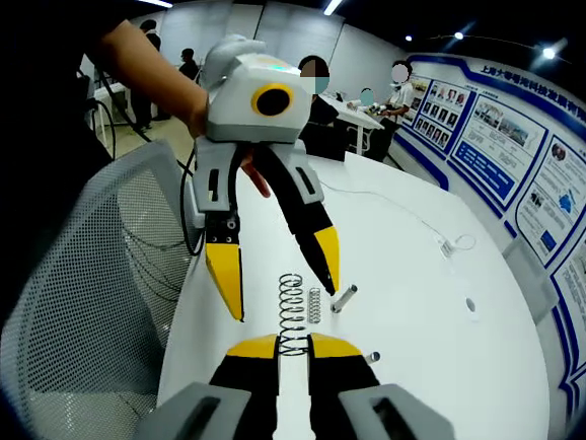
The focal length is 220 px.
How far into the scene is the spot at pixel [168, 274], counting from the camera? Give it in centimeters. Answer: 27.4 cm
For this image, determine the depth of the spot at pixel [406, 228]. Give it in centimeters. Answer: 50.7 cm
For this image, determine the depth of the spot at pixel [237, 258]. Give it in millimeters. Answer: 128 mm
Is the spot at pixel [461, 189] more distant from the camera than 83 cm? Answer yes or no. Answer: yes
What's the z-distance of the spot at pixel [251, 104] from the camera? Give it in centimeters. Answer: 12.4 cm
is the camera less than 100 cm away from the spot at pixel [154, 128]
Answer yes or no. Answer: no
